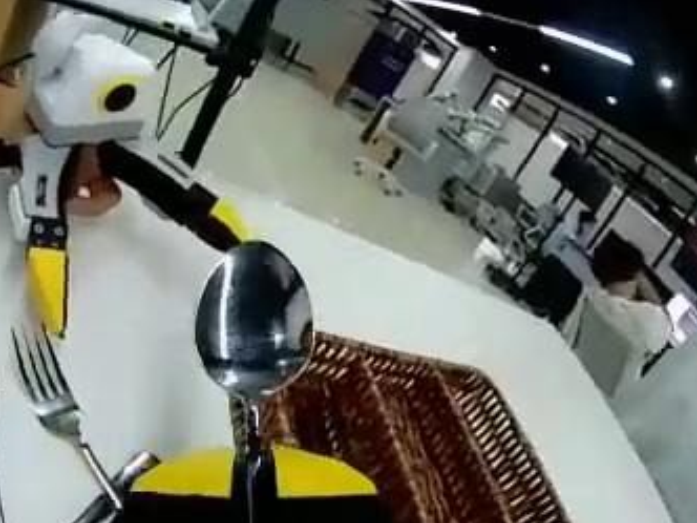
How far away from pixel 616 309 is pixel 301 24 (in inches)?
199.92

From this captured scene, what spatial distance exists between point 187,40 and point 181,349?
386 millimetres

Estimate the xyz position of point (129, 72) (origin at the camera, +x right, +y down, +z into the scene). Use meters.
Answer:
(-0.131, -0.119, 0.231)

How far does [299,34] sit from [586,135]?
3.917 m

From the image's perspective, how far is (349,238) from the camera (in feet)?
2.026

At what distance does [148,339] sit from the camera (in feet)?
0.921

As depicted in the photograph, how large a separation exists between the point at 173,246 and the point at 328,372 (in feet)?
0.590

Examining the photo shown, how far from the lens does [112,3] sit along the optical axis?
422 mm

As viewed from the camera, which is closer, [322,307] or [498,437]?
[498,437]

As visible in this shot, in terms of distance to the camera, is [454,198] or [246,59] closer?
[246,59]

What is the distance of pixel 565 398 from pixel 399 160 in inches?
155.26

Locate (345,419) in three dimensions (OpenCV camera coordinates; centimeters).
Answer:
(0.1, 11.1, 30.2)

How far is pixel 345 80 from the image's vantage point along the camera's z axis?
5392 millimetres

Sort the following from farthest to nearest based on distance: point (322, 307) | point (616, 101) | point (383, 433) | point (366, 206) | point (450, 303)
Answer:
point (616, 101) → point (366, 206) → point (450, 303) → point (322, 307) → point (383, 433)

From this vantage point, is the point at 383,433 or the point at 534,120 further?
the point at 534,120

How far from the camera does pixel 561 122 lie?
5.149 m

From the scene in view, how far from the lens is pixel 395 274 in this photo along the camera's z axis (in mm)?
614

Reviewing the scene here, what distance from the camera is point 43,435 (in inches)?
6.94

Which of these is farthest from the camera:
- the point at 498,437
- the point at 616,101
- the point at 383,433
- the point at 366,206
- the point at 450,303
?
the point at 616,101

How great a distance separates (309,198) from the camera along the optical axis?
3.009 metres

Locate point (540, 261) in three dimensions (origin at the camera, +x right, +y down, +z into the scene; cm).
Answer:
(193.8, 0.9, 414.5)

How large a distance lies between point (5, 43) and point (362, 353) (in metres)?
1.938

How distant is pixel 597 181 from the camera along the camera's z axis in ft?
11.914
